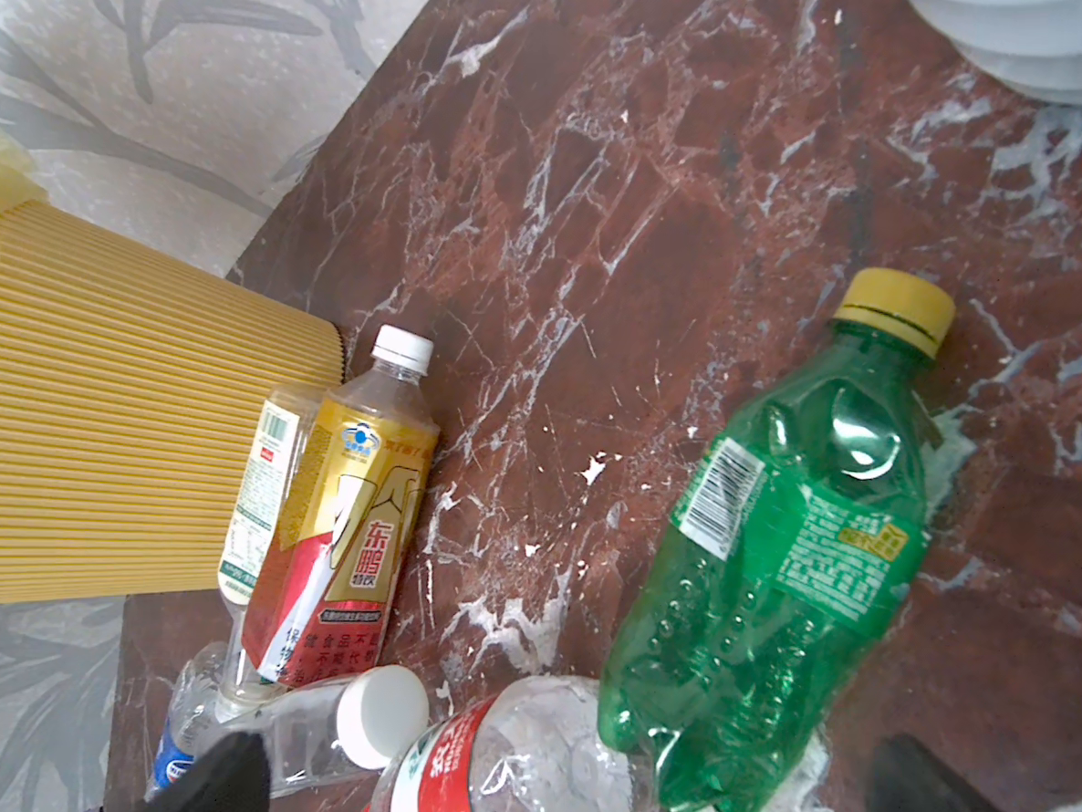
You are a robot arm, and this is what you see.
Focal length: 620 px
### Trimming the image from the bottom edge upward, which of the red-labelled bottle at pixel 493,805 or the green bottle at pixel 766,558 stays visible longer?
the green bottle

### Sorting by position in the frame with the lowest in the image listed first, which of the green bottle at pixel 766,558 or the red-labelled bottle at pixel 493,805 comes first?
the red-labelled bottle

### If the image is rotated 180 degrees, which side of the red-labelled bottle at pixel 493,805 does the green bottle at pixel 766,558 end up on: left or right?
left

